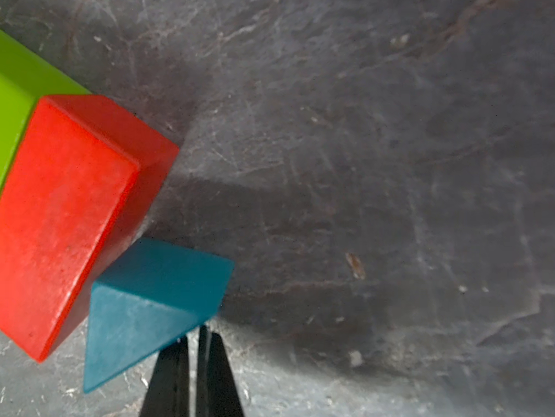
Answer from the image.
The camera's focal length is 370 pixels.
**Question:** Work out which of the point at (x=510, y=342) and the blue triangle near (x=148, y=303) is closer to the camera.
**Answer:** Of the point at (x=510, y=342) and the blue triangle near (x=148, y=303), the lower depth value goes to the blue triangle near (x=148, y=303).

**Question:** What's the distance to the red block near (x=55, y=213) from the camera position? (Unit: centimeters)
**Answer:** The red block near (x=55, y=213) has a depth from the camera of 7.9cm.

**Question:** camera to the point at (x=470, y=296) distance pls
(Unit: centimeters)
**Answer:** From the viewpoint of this photo, the point at (x=470, y=296) is 11.1cm away.

**Question:** Guess how far the point at (x=69, y=258) is from the lens. (Unit: centimeters)
**Answer:** From where the picture was taken, the point at (x=69, y=258) is about 8.2cm away.

